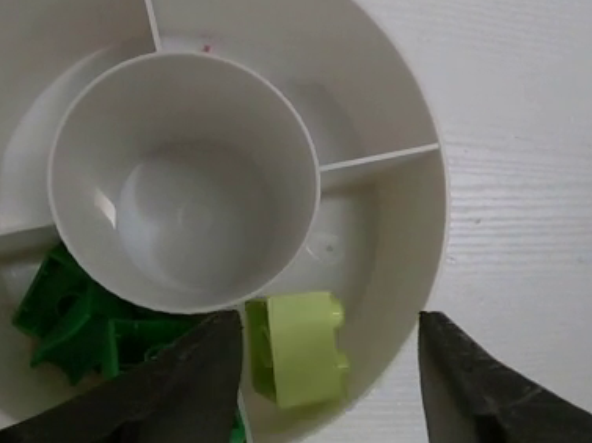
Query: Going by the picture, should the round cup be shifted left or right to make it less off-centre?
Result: Right.
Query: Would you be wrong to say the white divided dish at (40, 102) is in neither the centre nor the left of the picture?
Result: Yes.
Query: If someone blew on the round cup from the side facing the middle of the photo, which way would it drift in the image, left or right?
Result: Left.
